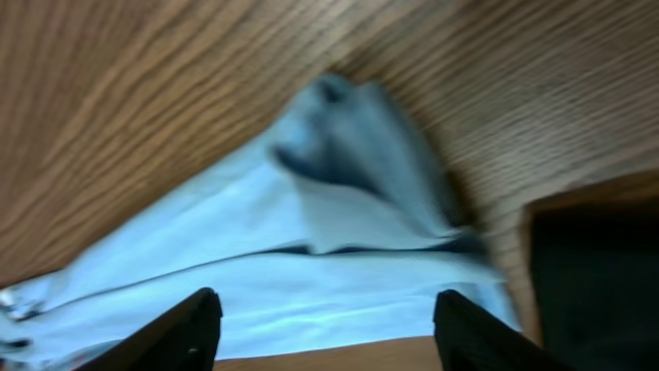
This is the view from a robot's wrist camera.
For the point at (x=385, y=28) and the point at (x=392, y=145), whose distance to the camera is larger? Answer in JSON.
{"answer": "point at (x=392, y=145)"}
what depth is the point at (x=183, y=14) at
[cm] Answer in JSON.
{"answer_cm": 14.5}
Looking at this photo, what's the depth of the point at (x=628, y=353)? [cm] Answer in JSON.
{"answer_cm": 17.2}
please estimate depth for the point at (x=201, y=295)
[cm] Answer in JSON.
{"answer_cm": 8.5}
At what distance from the camera does the point at (x=140, y=259) appear? [cm] Answer in JSON.
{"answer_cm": 25.2}
What's the z-distance of the point at (x=625, y=162) from the camera? [cm] Answer in JSON.
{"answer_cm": 13.4}
